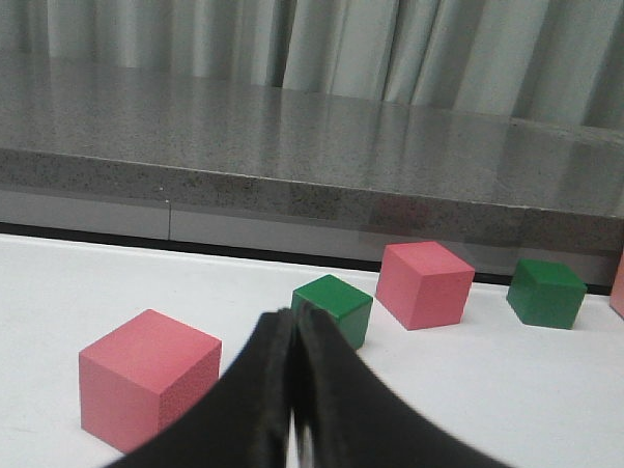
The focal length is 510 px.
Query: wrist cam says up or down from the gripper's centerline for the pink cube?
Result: Down.
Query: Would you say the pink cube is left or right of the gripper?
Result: Left.
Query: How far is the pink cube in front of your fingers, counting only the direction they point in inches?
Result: 5.7 in.
